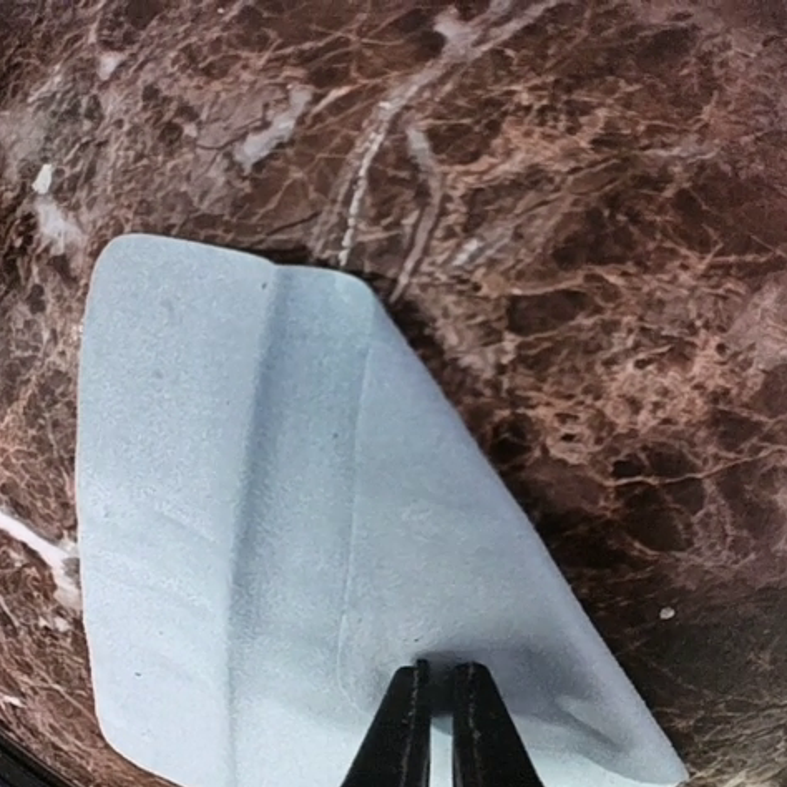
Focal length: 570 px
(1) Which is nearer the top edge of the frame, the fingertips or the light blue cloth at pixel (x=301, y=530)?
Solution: The light blue cloth at pixel (x=301, y=530)
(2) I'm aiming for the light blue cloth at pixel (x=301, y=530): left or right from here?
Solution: Left
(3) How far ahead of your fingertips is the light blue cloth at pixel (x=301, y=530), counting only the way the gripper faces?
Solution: Roughly 11 millimetres
